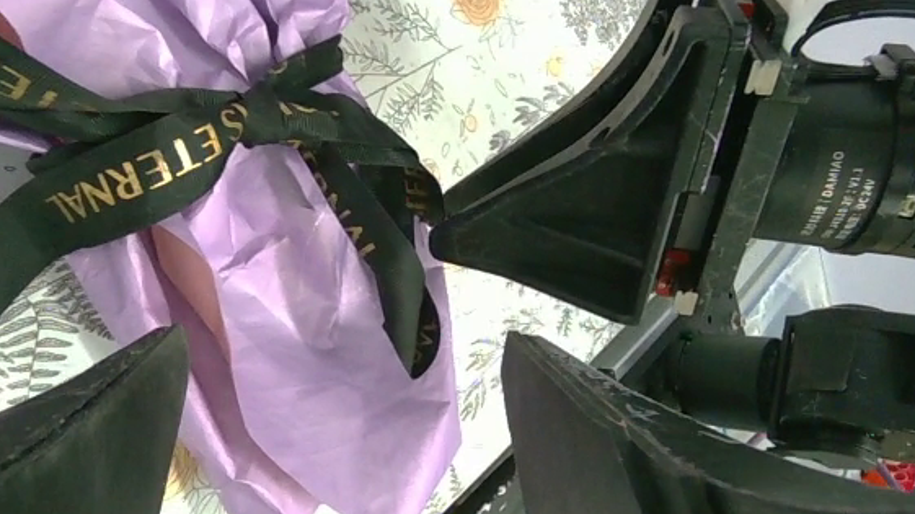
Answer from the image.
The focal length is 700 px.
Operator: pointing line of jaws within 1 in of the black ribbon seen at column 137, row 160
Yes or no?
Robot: no
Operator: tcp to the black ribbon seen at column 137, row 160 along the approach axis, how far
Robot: 2.3 in
